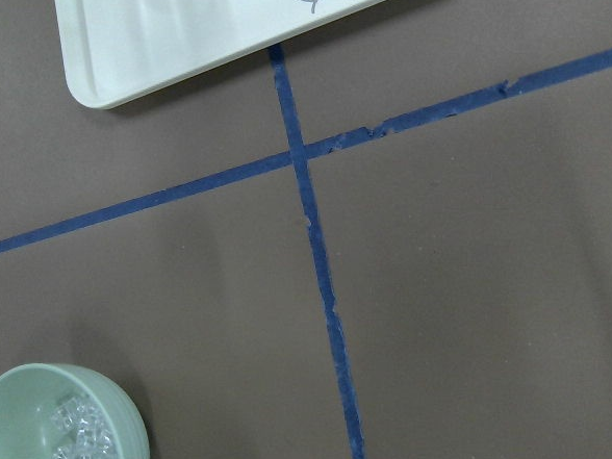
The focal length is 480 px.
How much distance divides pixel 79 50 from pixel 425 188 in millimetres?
290

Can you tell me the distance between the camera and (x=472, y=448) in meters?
0.275

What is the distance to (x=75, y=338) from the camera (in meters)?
0.376

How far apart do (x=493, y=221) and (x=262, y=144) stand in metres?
0.157

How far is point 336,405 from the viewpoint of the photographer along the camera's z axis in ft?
0.994

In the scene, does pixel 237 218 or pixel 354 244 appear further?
pixel 237 218

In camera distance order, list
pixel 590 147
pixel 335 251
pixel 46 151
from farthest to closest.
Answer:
pixel 46 151
pixel 335 251
pixel 590 147

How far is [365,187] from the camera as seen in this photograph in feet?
0.997

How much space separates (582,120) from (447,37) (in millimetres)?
91

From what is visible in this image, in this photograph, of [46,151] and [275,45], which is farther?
[46,151]

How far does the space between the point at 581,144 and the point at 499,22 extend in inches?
3.37

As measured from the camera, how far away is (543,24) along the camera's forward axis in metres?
0.274

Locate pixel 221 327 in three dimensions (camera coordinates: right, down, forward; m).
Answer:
(-0.059, 0.068, 0.333)

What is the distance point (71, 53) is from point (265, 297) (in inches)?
9.72

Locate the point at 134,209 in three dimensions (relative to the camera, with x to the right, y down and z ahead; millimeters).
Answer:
(-128, -15, 363)

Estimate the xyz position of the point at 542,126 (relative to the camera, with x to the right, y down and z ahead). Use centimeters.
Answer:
(13.4, -5.8, 27.1)

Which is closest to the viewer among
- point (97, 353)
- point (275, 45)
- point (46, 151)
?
point (275, 45)

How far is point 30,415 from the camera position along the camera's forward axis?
14.00 inches

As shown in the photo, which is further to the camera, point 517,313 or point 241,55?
point 241,55

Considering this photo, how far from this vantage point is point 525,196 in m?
0.273

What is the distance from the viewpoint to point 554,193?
268 mm

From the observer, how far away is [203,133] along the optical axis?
0.346 m

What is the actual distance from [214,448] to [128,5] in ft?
1.094
